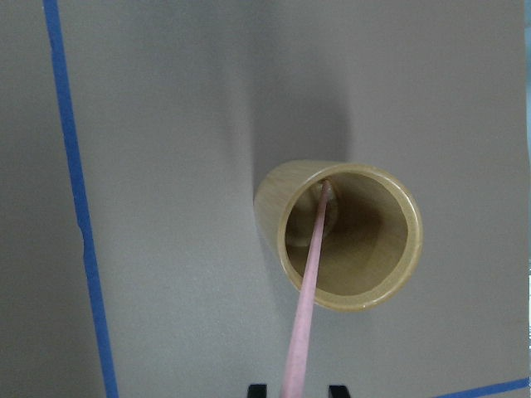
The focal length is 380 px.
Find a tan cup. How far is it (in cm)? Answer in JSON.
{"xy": [371, 249], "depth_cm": 24.9}
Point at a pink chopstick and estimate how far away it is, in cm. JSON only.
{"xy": [297, 354], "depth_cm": 16.3}
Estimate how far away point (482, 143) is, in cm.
34.8
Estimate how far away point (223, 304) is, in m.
0.332
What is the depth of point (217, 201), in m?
0.321
